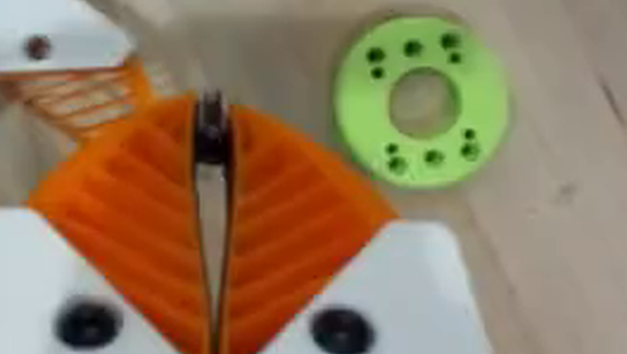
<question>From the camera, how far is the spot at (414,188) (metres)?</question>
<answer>0.481 m.</answer>
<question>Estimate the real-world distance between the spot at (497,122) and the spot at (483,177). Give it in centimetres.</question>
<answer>3.7 cm.</answer>
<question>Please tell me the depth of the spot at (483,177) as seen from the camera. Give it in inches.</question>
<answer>19.1 in.</answer>
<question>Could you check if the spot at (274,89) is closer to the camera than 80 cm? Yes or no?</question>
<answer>Yes.</answer>
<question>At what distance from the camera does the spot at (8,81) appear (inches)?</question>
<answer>11.1 in.</answer>
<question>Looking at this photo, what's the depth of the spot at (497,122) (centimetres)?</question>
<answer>46.1 cm.</answer>
